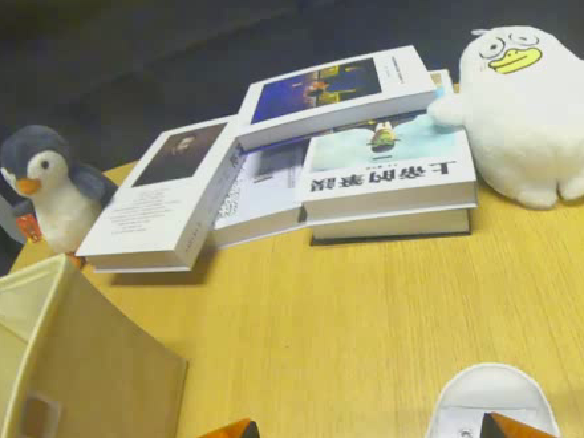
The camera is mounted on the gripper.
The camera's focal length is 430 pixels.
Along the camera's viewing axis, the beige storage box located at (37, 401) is 21.6 cm out.
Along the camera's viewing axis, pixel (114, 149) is 89.1 cm out.
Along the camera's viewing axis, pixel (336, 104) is 47.6 cm out.
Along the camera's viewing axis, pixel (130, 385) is 30.8 cm out.
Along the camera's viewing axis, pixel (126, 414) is 29.0 cm out.
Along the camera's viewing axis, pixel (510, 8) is 57.8 cm out.
